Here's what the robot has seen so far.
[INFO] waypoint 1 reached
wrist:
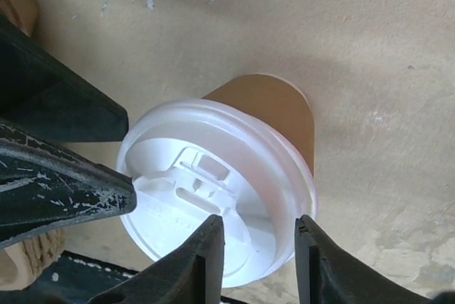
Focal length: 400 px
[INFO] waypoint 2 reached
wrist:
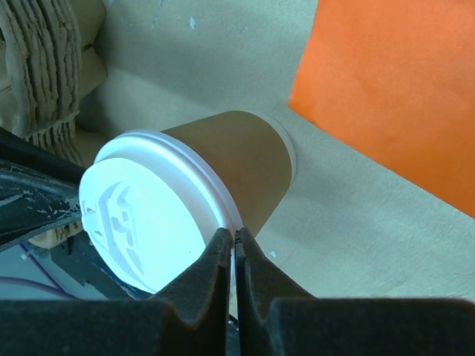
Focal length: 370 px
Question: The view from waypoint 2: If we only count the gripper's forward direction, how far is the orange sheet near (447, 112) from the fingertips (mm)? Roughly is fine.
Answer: 14 mm.

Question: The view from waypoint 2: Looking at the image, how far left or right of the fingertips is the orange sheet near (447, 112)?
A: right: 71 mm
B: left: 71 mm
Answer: A

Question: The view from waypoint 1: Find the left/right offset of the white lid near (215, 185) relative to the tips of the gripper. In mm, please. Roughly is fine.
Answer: Left: 16 mm.

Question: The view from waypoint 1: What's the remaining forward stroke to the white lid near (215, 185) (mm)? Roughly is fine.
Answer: 11 mm.

